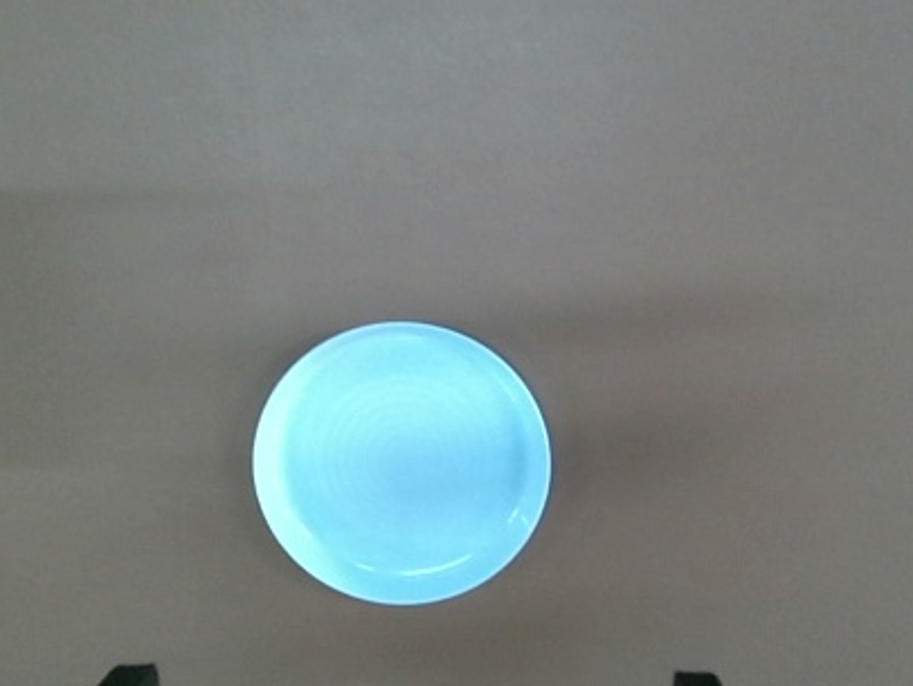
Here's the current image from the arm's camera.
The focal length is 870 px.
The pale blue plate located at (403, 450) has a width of 18 cm.
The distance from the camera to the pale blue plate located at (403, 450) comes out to 55 cm.
